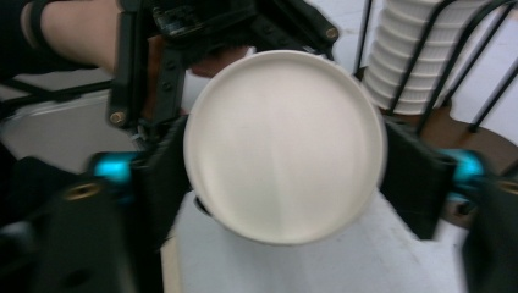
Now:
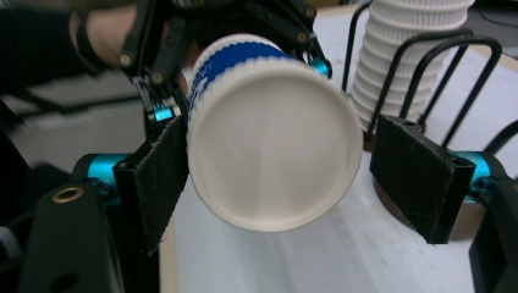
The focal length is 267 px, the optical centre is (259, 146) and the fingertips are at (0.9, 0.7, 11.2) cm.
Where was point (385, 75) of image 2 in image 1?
[413, 42]
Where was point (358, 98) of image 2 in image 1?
[377, 72]
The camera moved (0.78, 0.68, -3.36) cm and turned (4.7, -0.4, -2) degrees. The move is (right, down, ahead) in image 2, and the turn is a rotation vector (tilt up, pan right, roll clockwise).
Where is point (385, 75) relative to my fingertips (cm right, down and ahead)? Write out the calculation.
Same point in image 1: (413, 42)
Lens distortion: small
With the camera's turn undone = (413, 42) rotated by (-4.7, 0.4, 2) degrees = (414, 71)
Parallax in x = 414 - 385 = 29 px
Pixels from centre = 414 - 259 = 155 px
Depth = (focal length * move right - pixels from centre * move ahead) / parallax = (267 * 0.78 - 155 * (-3.36)) / 29 = (208.26 - (-520.8)) / 29 = 729.06 / 29 = 25.1 cm
Right of the camera: about 12.0 cm
Down from the camera: about -6.7 cm
From the fingertips = (right, down, depth) - fingertips = (12.0, -6.7, 25.1) - (0.9, 0.7, 11.2) = (11.1, -7.4, 13.9) cm
If I closed now, would that point be between the fingertips? no
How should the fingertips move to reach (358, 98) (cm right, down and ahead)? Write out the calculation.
Same point in image 1: (377, 72)
Lens distortion: small
With the camera's turn undone = (377, 72) rotated by (-4.7, 0.4, 2) degrees = (379, 99)
Parallax in x = 379 - 358 = 21 px
Pixels from centre = 379 - 259 = 120 px
Depth = (focal length * move right - pixels from centre * move ahead) / parallax = (267 * 0.78 - 120 * (-3.36)) / 21 = (208.26 - (-403.2)) / 21 = 611.46 / 21 = 29.1 cm
Right of the camera = (x - centre x) * depth / focal length = (358 - 259) * 29.1 / 267 = 10.8 cm
Down from the camera = (y - centre y) * depth / focal length = (98 - 146) * 29.1 / 267 = -5.2 cm
From the fingertips = (right, down, depth) - fingertips = (10.8, -5.2, 29.1) - (0.9, 0.7, 11.2) = (9.9, -5.9, 17.9) cm
If I closed now, would that point be between the fingertips? no
